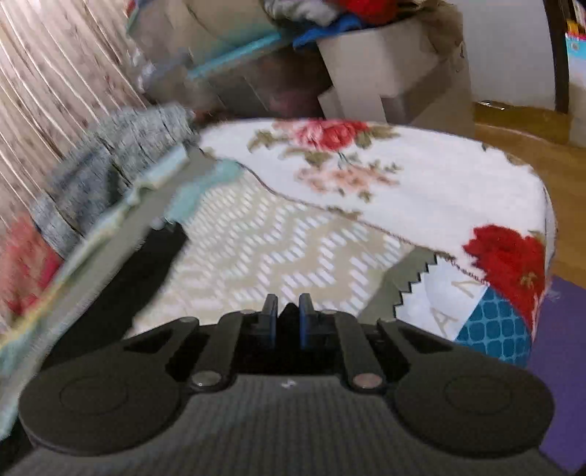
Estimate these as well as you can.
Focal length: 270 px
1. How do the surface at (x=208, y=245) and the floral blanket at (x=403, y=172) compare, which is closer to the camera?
The floral blanket at (x=403, y=172).
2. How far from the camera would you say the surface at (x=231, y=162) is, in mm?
Around 393 millimeters.
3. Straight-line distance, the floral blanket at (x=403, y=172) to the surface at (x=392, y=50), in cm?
Around 22.6 centimeters.
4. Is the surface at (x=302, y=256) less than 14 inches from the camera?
Yes.
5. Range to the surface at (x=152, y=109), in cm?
Around 64.7 centimeters.
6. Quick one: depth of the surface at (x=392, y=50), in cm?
Around 30.4 centimeters.
